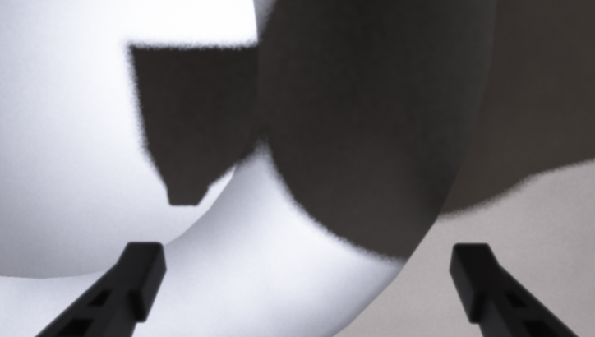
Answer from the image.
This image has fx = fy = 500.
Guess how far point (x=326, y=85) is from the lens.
around 110 mm
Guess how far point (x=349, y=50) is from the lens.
around 105 mm
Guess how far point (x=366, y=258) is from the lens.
around 128 mm
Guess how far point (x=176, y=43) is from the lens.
around 112 mm
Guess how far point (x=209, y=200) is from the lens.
around 131 mm
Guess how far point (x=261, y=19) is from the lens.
around 108 mm
